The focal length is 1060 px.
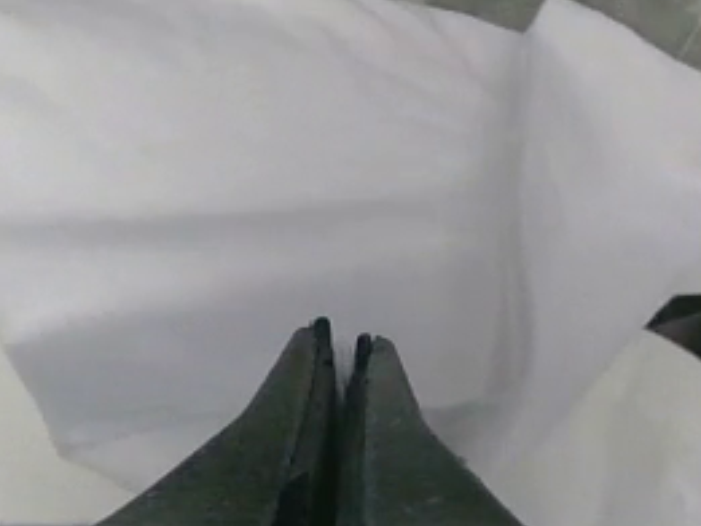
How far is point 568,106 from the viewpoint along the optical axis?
0.254m

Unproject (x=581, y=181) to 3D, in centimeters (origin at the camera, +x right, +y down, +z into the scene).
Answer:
(5.7, -2.0, 25.5)

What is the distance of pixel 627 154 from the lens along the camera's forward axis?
25.3 centimetres

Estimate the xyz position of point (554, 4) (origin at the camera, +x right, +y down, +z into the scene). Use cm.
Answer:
(5.0, -6.4, 25.6)

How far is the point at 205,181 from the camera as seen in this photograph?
0.249 metres

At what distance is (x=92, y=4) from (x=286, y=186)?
61 millimetres

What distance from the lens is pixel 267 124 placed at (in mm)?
252

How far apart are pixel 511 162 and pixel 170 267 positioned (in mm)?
88

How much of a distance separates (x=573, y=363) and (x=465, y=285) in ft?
0.109

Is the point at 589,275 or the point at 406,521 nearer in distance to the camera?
the point at 406,521

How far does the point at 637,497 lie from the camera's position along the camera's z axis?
0.296 metres

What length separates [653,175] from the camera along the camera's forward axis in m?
0.252

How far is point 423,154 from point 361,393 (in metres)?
0.149

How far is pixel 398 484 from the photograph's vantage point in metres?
0.091

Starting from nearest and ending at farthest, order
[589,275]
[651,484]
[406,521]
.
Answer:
[406,521] → [589,275] → [651,484]

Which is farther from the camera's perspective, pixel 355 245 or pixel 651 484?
pixel 651 484

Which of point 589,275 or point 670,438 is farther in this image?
point 670,438

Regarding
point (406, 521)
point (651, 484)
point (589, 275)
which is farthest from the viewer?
point (651, 484)

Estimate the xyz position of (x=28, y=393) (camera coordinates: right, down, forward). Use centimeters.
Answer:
(-7.6, 3.1, 25.3)

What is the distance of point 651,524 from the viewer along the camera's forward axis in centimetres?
29.8

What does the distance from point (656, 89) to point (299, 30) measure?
0.289 ft

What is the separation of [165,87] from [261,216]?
0.038 meters

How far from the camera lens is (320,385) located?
4.80 inches
